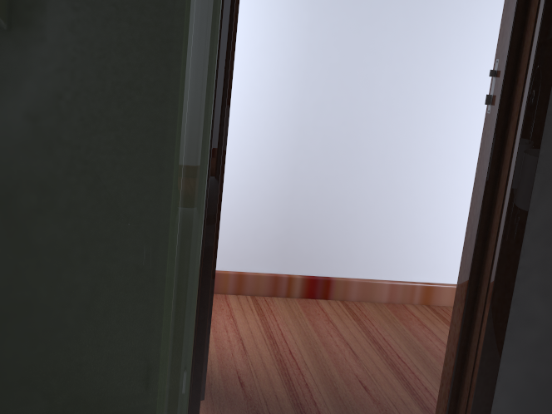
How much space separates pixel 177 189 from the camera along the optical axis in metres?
0.97

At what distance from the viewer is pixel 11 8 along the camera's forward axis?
0.89 m

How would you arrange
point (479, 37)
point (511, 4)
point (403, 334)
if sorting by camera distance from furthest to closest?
point (479, 37)
point (403, 334)
point (511, 4)

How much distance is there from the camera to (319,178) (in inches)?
134

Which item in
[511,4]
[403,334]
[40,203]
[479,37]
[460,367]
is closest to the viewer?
[40,203]

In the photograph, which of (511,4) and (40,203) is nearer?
(40,203)

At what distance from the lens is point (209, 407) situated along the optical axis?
88.9 inches

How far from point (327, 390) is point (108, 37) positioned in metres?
1.81

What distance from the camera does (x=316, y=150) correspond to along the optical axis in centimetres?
338

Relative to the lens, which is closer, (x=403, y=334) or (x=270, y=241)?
(x=403, y=334)

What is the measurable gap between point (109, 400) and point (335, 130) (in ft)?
8.18

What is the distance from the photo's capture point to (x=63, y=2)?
2.96 feet

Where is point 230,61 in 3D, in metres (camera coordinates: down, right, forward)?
(-0.36, -0.11, 1.85)

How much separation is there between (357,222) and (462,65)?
0.86 meters

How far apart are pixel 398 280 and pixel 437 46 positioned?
3.63 ft

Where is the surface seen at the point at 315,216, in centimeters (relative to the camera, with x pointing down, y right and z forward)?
(5, 18, 344)

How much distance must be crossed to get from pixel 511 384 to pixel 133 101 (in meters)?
1.44

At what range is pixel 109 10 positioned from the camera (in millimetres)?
912

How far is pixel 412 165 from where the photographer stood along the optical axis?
11.4 feet

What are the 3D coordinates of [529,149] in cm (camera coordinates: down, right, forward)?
(-14, 63, 184)

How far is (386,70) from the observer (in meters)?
3.36

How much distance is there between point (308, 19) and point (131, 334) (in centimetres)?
249

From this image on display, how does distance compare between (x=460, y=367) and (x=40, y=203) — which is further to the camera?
(x=460, y=367)
